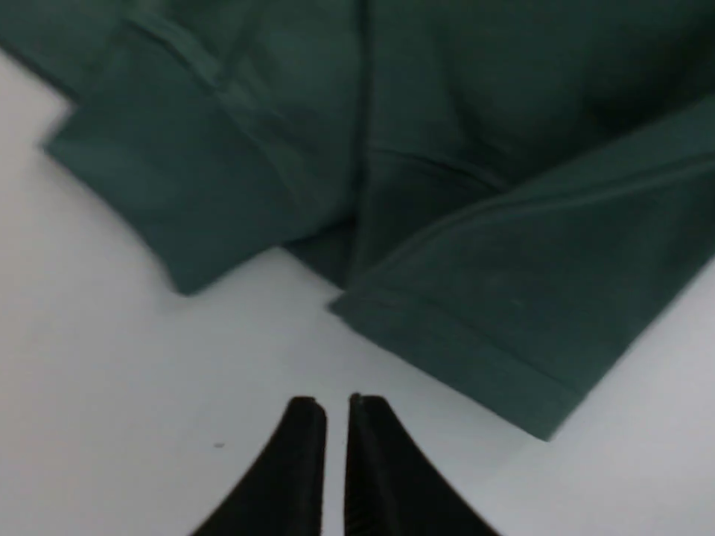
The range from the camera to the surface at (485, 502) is 26.5 centimeters.
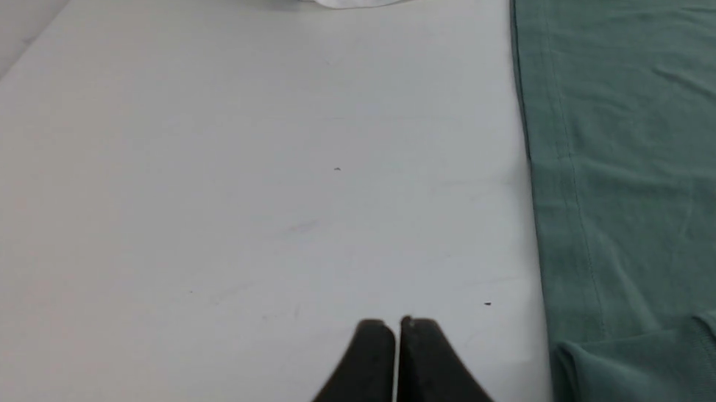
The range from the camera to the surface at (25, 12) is 60.8 centimeters.
